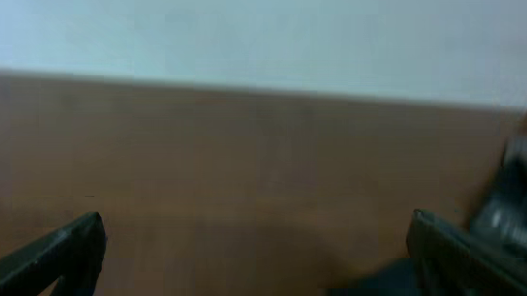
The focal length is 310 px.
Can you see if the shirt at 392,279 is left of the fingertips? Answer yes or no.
No.

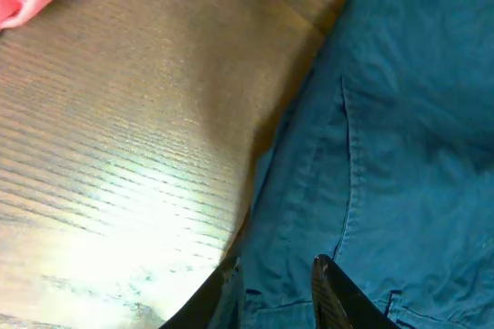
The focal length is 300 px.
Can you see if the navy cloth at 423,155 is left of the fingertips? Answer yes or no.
No.

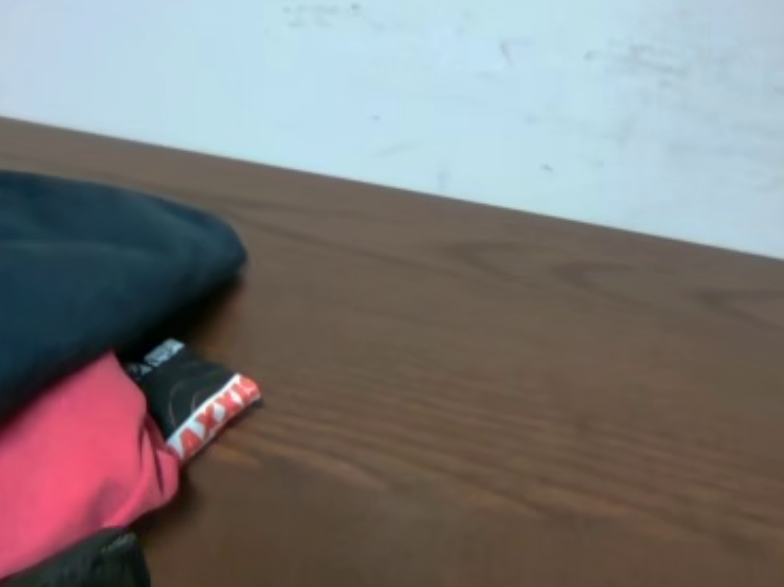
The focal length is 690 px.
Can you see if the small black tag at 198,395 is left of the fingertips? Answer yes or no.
Yes.

